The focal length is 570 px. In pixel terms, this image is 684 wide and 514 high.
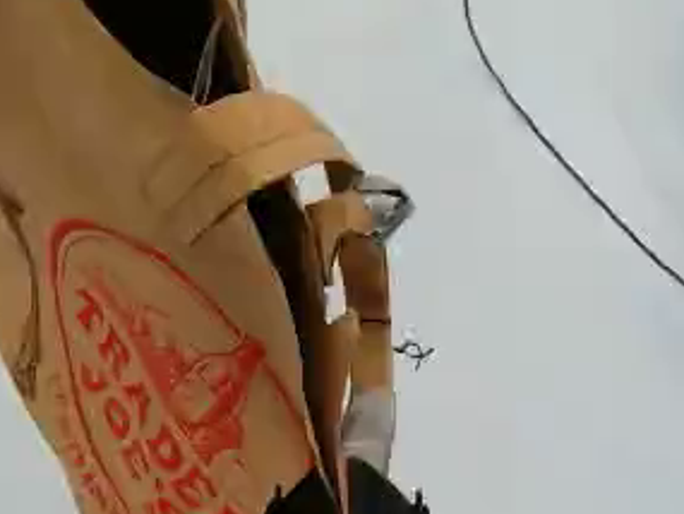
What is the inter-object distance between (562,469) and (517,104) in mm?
952

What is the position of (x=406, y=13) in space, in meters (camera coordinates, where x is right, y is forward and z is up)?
(0.154, 1.542, 0.566)

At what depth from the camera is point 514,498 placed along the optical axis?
3.880 ft

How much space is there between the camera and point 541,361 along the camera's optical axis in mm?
1362

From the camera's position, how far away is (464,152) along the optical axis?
147.5 centimetres

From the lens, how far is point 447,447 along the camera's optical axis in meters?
1.150

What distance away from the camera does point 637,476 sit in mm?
1381

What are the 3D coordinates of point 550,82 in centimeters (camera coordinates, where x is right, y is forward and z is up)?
(57.7, 173.2, 46.5)

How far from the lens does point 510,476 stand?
47.17 inches

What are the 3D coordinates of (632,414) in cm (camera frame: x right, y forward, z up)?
(76.2, 145.0, -40.9)

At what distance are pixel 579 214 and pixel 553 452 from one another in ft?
2.187

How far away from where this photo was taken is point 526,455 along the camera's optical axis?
124.0 cm

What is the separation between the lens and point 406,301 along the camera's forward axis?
1236 millimetres

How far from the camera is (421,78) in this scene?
4.891ft
